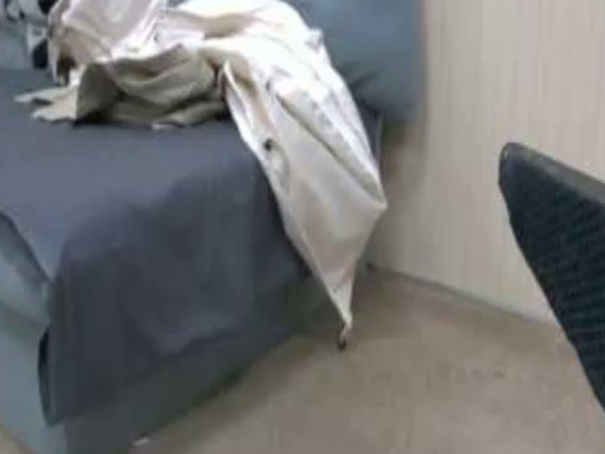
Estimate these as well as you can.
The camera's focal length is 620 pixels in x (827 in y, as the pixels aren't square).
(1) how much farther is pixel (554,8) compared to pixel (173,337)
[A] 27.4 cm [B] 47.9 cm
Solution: A
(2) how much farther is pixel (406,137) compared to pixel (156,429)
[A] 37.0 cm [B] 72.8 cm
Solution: A
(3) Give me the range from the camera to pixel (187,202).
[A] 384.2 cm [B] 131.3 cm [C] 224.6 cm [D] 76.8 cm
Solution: D
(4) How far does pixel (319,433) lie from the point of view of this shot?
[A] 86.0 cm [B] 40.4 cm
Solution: A
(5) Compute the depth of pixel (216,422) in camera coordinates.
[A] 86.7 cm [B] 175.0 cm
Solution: A
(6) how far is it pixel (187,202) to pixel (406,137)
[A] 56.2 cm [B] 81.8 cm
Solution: A
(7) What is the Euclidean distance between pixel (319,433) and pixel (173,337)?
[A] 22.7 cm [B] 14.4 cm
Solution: A
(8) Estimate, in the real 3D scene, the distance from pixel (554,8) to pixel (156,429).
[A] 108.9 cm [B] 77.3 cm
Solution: B
